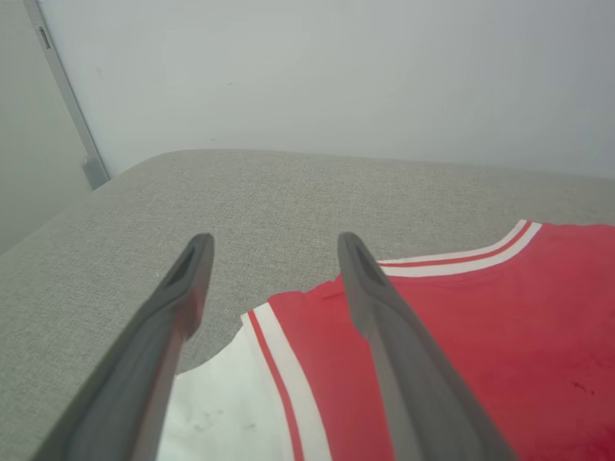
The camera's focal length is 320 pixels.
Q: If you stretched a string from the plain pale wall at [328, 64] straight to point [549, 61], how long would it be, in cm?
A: They're about 31.7 centimetres apart.
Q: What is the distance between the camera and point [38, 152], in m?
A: Its depth is about 0.603 metres.
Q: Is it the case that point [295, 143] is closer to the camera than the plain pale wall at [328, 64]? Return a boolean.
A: False
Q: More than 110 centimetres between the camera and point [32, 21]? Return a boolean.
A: False
